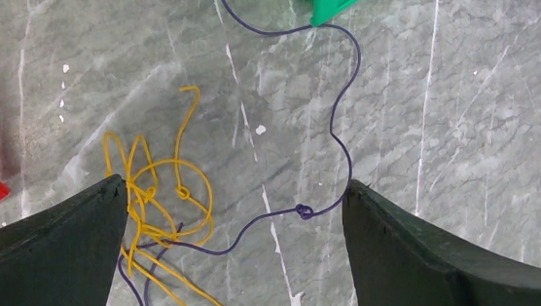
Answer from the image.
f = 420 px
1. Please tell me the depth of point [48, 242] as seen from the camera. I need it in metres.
0.089
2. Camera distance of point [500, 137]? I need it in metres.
0.377
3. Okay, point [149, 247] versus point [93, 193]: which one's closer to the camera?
point [93, 193]
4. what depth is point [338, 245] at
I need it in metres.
0.317
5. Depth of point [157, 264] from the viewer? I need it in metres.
0.266
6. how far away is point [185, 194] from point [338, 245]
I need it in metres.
0.122
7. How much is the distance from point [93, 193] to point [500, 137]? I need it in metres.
0.362
